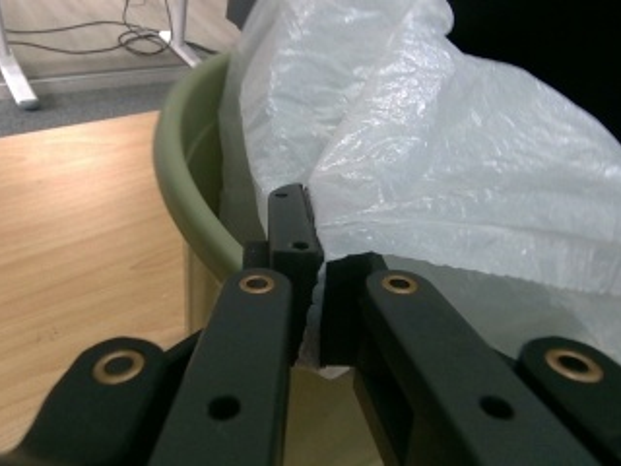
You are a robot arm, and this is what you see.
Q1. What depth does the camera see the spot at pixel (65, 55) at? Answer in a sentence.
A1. The depth of the spot at pixel (65, 55) is 168.8 centimeters.

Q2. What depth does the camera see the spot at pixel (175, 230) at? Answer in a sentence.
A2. The depth of the spot at pixel (175, 230) is 37.7 centimeters.

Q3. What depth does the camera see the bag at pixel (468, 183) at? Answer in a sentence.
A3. The depth of the bag at pixel (468, 183) is 12.8 centimeters.

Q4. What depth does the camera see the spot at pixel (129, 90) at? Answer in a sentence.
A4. The depth of the spot at pixel (129, 90) is 164.2 centimeters.

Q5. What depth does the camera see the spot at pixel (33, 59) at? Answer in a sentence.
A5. The depth of the spot at pixel (33, 59) is 160.3 centimeters.

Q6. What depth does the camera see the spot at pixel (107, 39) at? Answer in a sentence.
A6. The depth of the spot at pixel (107, 39) is 186.7 centimeters.

